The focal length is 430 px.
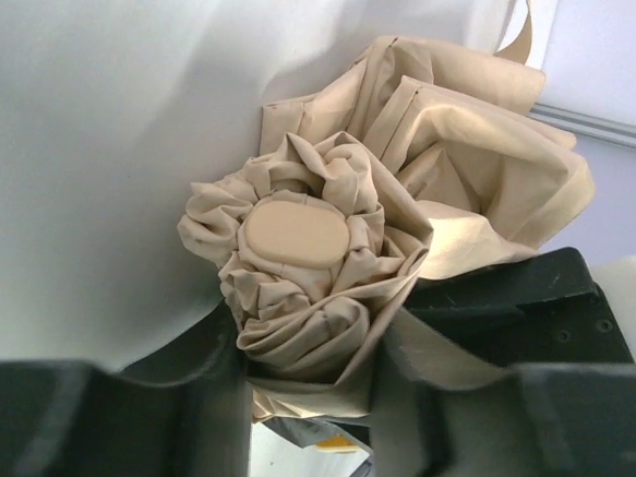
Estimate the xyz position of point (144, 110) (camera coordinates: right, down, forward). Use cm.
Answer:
(-3.7, -2.7, 8.9)

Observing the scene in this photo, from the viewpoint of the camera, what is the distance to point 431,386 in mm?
58

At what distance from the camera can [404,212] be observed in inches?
4.40

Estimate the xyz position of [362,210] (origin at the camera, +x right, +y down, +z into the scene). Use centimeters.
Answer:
(1.1, -0.7, 10.5)

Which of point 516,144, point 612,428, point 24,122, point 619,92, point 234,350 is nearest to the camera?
point 612,428

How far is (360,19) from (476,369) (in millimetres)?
128

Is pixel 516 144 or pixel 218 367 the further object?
pixel 516 144

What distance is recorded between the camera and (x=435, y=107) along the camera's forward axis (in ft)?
0.443

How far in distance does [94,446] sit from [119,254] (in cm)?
6.3

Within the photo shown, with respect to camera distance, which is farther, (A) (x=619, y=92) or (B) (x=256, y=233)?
(A) (x=619, y=92)

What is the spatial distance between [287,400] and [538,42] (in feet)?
1.999

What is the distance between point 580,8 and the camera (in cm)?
55.4

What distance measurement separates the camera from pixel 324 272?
97mm

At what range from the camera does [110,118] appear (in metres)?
0.083

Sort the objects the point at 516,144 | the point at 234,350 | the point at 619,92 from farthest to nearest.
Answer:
1. the point at 619,92
2. the point at 516,144
3. the point at 234,350

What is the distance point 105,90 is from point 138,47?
0.011 m

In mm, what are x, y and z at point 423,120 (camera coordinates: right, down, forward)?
(35, -39, 138)

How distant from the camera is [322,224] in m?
0.100

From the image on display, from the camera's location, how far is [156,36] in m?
0.085

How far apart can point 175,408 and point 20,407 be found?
0.079ft

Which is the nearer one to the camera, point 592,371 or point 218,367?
point 592,371

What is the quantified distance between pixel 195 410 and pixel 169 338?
0.223 ft

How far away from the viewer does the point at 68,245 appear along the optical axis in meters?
0.085
